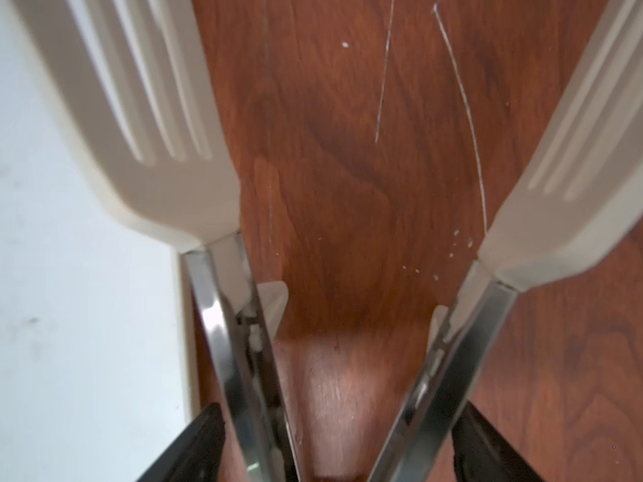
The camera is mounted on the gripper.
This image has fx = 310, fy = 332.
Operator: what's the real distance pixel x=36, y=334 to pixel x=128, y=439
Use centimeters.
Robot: 5.0 centimeters.
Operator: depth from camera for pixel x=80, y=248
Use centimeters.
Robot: 11.6 centimeters.
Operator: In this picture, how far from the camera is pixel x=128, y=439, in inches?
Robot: 4.9 inches.
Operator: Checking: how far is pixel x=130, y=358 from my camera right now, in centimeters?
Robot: 12.0 centimeters.
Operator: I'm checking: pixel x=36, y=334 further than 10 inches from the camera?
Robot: Nope.
